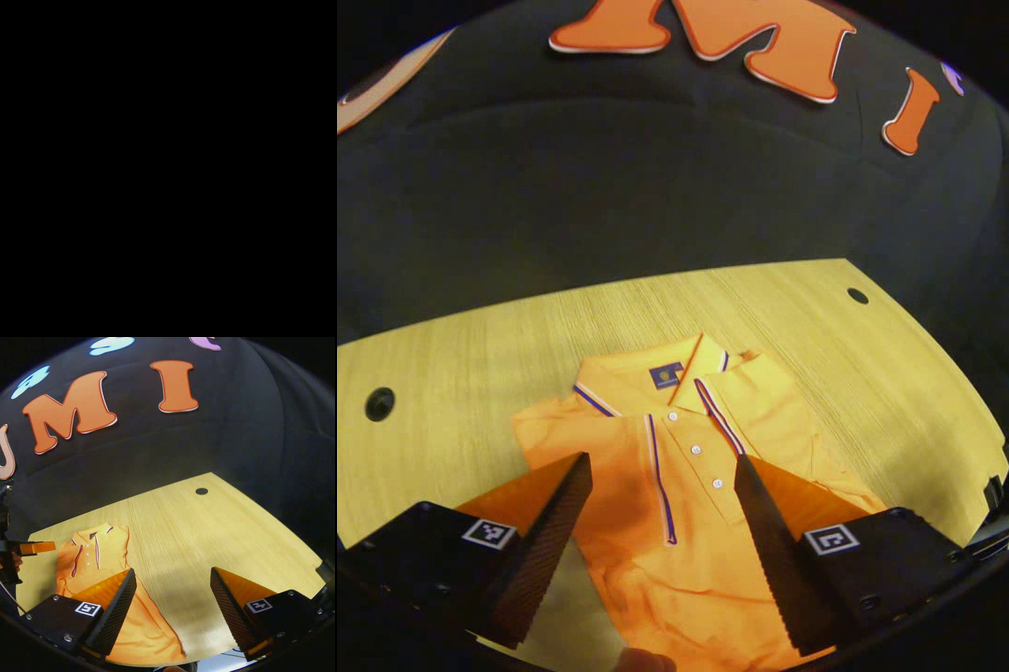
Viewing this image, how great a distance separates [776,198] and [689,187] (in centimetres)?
15.8

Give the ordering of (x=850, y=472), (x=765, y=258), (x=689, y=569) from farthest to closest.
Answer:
(x=765, y=258)
(x=850, y=472)
(x=689, y=569)

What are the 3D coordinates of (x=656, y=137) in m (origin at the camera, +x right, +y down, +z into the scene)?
(-0.018, -0.271, 0.284)

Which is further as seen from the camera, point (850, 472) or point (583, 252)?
point (583, 252)

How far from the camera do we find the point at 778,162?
1.171 feet

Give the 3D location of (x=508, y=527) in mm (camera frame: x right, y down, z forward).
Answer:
(-51, 67, 64)

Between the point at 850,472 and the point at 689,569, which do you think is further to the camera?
the point at 850,472

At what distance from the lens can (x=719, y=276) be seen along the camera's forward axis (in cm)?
51.0

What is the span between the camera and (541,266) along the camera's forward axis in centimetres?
38.0

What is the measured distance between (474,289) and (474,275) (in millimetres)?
27

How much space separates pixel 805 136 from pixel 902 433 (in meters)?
0.51

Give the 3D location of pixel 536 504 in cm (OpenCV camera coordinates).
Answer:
(-5.2, 7.3, 8.8)

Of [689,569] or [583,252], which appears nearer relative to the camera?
[689,569]

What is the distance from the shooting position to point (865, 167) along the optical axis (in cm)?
35.7

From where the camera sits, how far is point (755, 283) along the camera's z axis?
0.51 metres

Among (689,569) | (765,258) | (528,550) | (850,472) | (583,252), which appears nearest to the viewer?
(528,550)

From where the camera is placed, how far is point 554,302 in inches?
16.47

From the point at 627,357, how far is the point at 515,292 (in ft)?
0.69

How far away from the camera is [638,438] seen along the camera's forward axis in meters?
0.27

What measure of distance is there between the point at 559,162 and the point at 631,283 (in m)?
0.24

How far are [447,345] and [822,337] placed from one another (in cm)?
56.1

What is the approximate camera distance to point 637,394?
1.029 feet

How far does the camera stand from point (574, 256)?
0.39 meters
